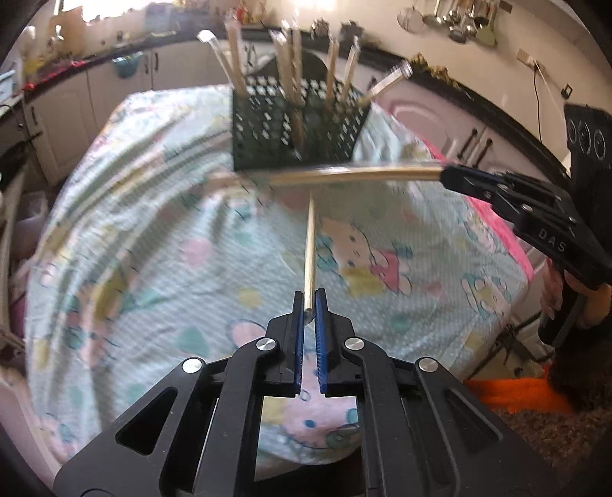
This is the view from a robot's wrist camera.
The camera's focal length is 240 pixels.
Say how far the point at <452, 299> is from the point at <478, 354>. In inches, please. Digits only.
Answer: 2.9
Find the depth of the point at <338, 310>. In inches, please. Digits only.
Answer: 7.8
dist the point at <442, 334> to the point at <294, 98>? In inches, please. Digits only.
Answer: 11.9
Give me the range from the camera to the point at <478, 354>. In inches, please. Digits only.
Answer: 7.3
